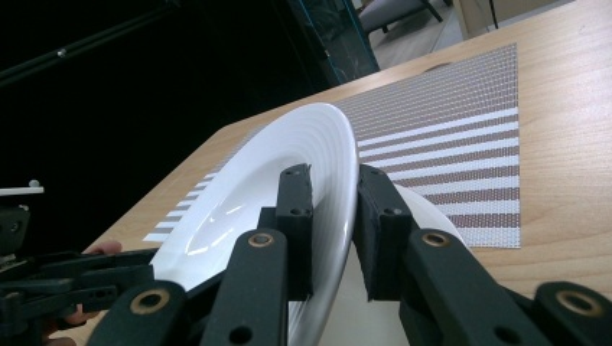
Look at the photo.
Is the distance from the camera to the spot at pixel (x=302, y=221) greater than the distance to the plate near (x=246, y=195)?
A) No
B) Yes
A) No
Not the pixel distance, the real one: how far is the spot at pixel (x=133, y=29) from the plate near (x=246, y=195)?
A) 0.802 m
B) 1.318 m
B) 1.318 m
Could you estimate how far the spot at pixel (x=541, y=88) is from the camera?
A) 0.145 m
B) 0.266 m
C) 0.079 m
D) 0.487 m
B) 0.266 m
